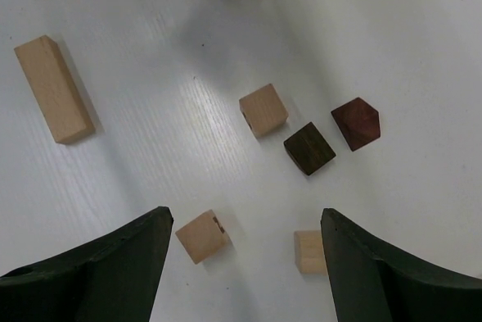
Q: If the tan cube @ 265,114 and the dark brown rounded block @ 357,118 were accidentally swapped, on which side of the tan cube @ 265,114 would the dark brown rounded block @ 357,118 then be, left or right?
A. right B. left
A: B.
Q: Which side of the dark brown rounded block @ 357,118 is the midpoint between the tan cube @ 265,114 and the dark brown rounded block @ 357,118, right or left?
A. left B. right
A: A.
